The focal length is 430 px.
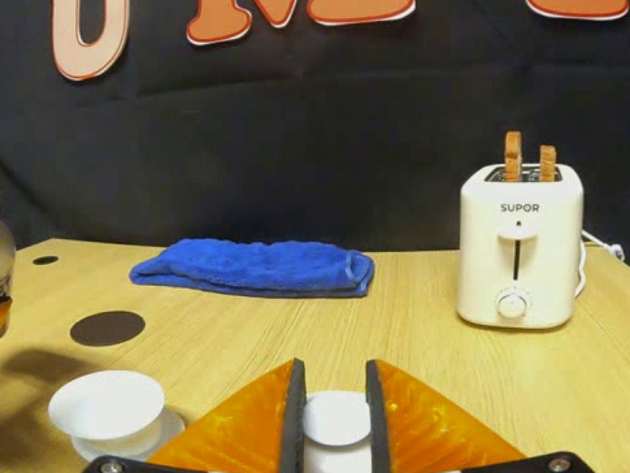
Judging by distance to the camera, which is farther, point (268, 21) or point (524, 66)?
point (268, 21)

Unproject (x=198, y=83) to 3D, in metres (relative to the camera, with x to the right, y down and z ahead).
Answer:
(-0.200, -0.284, 0.633)

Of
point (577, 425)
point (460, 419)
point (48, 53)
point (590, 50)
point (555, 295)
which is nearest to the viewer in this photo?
point (460, 419)

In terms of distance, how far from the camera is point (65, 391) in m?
0.237

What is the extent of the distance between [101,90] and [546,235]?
0.800m

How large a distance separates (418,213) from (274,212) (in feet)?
0.775

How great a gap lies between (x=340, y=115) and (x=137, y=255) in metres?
0.485

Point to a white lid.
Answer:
[337,452]

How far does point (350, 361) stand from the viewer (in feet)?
1.255

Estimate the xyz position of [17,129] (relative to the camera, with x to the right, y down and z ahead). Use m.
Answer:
(-0.763, -0.275, 0.823)

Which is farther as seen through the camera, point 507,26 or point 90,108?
point 90,108

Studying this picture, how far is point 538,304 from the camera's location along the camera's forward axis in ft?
1.173

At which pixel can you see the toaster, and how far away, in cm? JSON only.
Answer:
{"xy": [520, 244], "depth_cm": 34.7}

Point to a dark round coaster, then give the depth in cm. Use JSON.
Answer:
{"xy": [107, 328], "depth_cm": 46.0}

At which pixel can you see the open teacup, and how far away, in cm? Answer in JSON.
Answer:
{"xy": [107, 409], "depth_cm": 23.7}

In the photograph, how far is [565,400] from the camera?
0.856 feet

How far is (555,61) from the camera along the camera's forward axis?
0.432 metres

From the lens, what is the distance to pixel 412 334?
417 millimetres

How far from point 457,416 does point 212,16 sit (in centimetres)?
69.0

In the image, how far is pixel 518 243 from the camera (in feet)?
1.138

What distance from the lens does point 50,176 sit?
82.6cm

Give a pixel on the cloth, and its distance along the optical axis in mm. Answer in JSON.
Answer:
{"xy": [252, 267], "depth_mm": 589}
